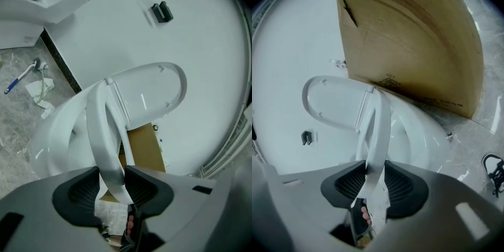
Given the point at (x=176, y=150) and the lid located at (x=154, y=92), return the one farther from the camera.

the point at (x=176, y=150)

Given the point at (x=176, y=124) and the point at (x=182, y=159), return the one farther from the camera.

the point at (x=182, y=159)

Given the point at (x=161, y=84) and the point at (x=169, y=134), return the one farther from the camera.

the point at (x=169, y=134)

Given the point at (x=151, y=72) and the point at (x=159, y=89), return the one farther from the camera.

the point at (x=159, y=89)

